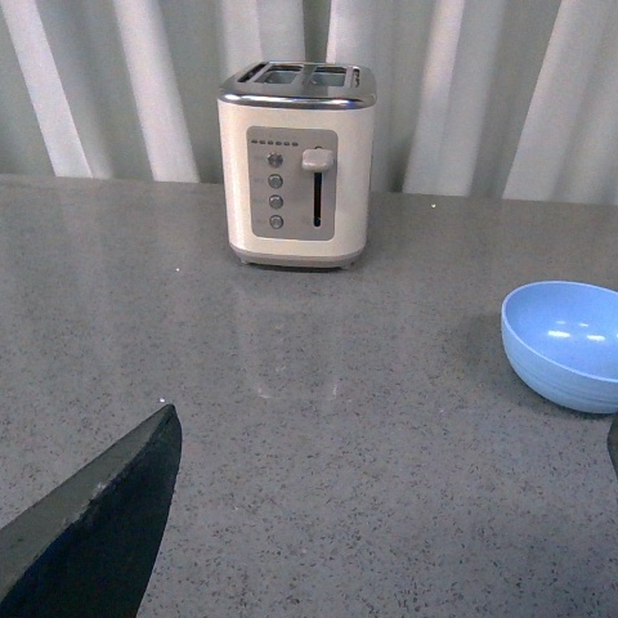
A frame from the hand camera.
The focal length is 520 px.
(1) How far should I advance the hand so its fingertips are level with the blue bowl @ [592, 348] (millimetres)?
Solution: 276 millimetres
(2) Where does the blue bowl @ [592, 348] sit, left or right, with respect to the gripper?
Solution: Right
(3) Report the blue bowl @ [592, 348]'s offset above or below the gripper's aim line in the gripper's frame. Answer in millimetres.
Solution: Down 165 millimetres
